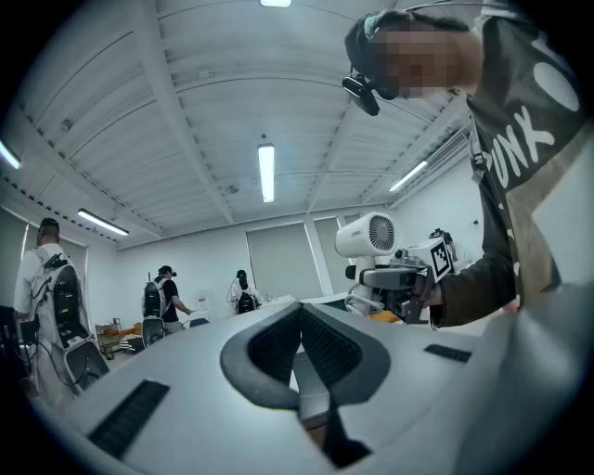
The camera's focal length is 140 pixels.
[request] Which sits closer to the camera, the spot at (206,168) or the spot at (363,141), in this frame?
[reply] spot at (206,168)
[request] Need depth of the spot at (292,200) from the camera. Answer in m. Digits only.
[reply] 3.34
[request] Is the distance from the camera to the spot at (221,125) greater than the distance to the spot at (208,312)?
[reply] No.
[request] Distance of the spot at (267,110) from the lens (m)? Digits only.
[reply] 1.21
[request] Can you tell how far the spot at (292,211) is from the camera (m)? Digits only.
[reply] 3.50
